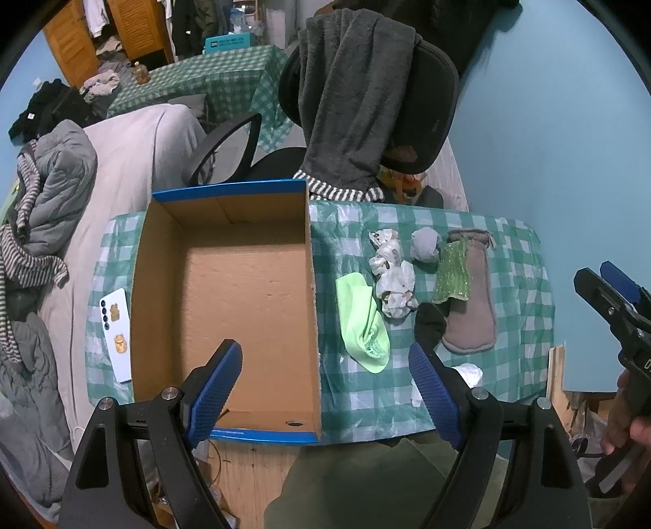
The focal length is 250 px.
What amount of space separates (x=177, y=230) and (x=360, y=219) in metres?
0.299

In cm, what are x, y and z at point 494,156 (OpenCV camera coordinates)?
(53.3, -36.9, 58.3)

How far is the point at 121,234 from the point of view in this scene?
354 millimetres

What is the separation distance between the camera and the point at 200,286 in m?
0.345

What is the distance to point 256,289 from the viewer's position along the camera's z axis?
351 millimetres

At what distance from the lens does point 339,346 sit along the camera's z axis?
336mm

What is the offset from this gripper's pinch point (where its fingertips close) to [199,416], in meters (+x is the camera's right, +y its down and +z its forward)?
(-0.042, 0.014, -0.063)

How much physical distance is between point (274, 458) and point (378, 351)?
3.149 feet

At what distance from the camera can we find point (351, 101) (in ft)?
1.500

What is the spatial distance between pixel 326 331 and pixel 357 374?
7.5cm

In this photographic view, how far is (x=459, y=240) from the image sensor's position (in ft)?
1.203

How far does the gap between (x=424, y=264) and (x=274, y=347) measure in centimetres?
26.1

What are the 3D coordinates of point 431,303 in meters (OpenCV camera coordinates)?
(0.163, 0.044, 0.355)

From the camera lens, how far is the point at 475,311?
0.357 m

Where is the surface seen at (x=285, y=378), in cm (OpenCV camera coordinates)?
(-5.4, 14.5, 32.5)

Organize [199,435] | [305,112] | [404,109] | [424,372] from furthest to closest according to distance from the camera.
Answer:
[305,112] > [404,109] > [424,372] > [199,435]

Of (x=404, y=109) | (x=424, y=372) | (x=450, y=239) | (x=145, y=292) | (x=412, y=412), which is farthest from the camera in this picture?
(x=404, y=109)

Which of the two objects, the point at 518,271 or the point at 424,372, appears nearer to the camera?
the point at 424,372

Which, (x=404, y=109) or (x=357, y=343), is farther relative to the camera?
(x=404, y=109)

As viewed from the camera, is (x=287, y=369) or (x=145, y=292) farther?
(x=287, y=369)

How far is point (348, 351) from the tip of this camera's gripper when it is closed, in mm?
212

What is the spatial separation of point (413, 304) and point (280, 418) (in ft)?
0.819

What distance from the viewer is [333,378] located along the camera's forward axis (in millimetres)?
322

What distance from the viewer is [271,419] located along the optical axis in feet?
0.938

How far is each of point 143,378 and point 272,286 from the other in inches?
8.99

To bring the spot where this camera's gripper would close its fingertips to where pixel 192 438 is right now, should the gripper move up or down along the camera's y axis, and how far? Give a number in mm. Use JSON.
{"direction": "down", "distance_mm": 19}

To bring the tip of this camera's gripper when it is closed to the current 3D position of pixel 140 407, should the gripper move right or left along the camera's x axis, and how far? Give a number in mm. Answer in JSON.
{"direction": "left", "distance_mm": 66}
